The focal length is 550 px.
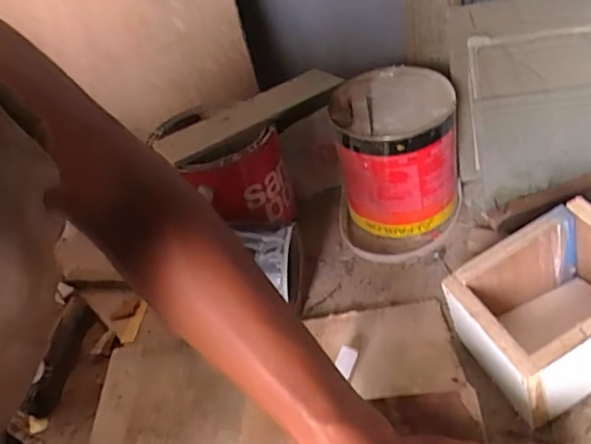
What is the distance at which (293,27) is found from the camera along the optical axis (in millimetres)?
878

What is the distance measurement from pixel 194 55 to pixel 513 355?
0.536 m

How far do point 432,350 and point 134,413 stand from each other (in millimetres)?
290

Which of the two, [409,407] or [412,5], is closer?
[409,407]

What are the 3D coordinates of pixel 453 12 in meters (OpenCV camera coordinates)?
(0.208, -0.274, 0.702)

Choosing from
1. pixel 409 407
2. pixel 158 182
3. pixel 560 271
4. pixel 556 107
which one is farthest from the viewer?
pixel 556 107

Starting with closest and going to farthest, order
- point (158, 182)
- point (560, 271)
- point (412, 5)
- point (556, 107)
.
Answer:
point (158, 182), point (560, 271), point (556, 107), point (412, 5)

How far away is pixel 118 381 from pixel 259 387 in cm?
27.5

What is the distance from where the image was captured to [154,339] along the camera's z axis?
0.634 m

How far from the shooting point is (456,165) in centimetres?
70.4

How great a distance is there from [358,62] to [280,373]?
2.103 feet

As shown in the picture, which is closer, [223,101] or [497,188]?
[497,188]

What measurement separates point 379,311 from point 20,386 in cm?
39.4

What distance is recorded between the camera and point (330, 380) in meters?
0.359

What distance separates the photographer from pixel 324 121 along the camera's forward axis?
2.677ft

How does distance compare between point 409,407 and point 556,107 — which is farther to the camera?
point 556,107

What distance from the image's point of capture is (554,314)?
1.769 ft

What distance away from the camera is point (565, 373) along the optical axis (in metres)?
0.413

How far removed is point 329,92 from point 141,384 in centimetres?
38.1

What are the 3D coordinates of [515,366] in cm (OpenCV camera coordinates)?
(17.5, 11.4, 41.6)

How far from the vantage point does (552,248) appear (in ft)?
1.636

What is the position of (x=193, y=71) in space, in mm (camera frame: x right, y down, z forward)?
(-128, -195, 750)

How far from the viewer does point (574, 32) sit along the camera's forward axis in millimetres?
645
